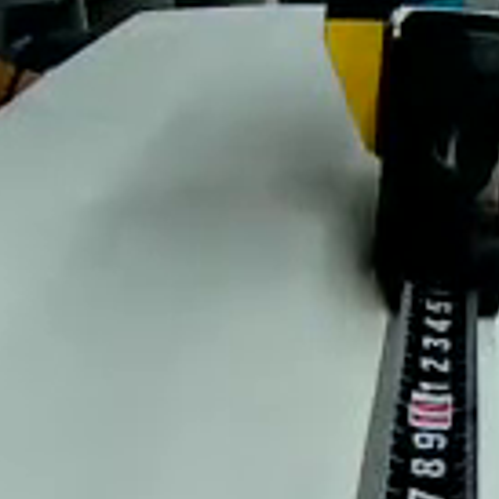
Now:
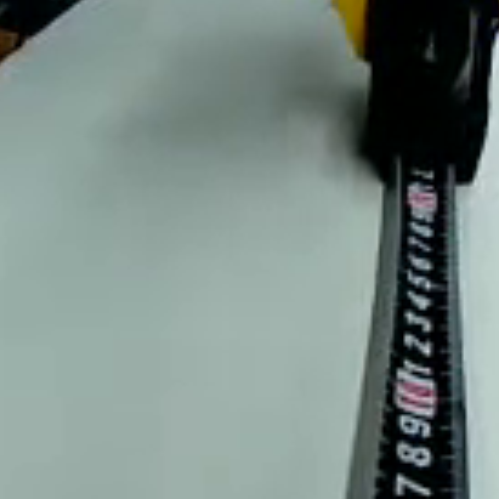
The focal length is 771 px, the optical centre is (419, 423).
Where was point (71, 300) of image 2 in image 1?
[19, 435]
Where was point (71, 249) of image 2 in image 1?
[27, 365]
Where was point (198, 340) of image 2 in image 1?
out of view
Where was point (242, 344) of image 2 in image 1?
out of view
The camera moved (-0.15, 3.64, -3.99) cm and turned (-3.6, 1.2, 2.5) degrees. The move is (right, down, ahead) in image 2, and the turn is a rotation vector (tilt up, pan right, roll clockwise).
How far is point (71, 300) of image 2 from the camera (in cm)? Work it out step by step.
Match in image 1: (19, 435)
Lens distortion: too large to triangulate
Estimated depth ≈ 23.1 cm
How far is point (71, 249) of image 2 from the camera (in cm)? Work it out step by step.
Match in image 1: (27, 365)
Lens distortion: too large to triangulate
Estimated depth ≈ 25.2 cm
